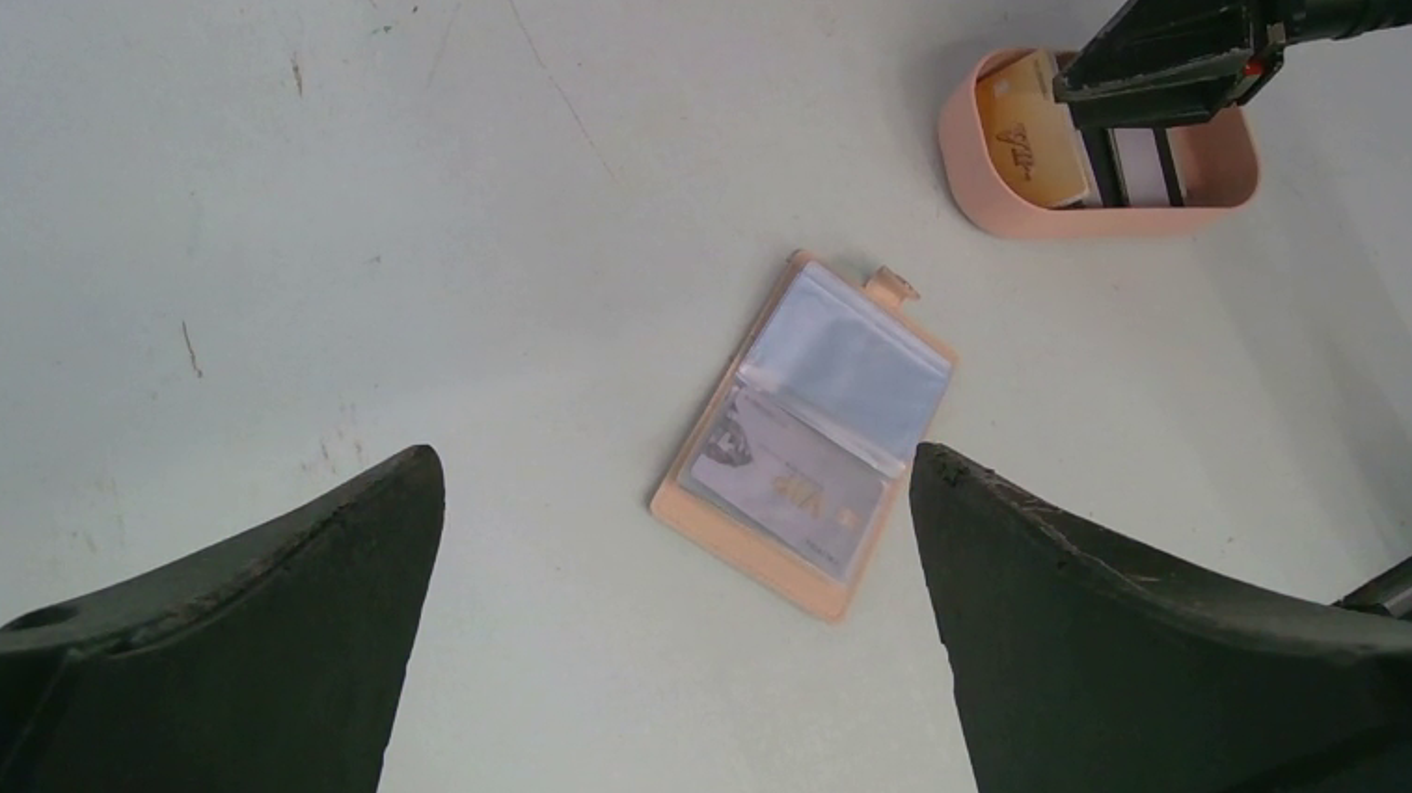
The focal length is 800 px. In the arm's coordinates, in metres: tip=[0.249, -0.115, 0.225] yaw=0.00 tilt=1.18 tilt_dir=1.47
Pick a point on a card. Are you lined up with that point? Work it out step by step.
Card: at (770, 468)
Spot straight below the gripper: (561, 542)
Offset right in the picture ≈ 0.095 m
Offset up in the picture ≈ 0.035 m
Picture right, in the arm's axes = (cos(yaw), sin(yaw)) = (cos(0.00), sin(0.00)) = (1.000, 0.000)
Picture up, in the arm's axes = (-sin(yaw), cos(yaw)) = (0.000, 1.000)
Move = offset right × picture right + offset up × picture up = 0.095 × (1.000, 0.000) + 0.035 × (0.000, 1.000) = (0.095, 0.035) m
Target = tip + move = (0.249, -0.115) + (0.095, 0.035) = (0.344, -0.080) m
Length of the move = √(0.095² + 0.035²) = 0.101 m
Lined up (within 0.02 m)? 0.101 ≥ 0.02, so no
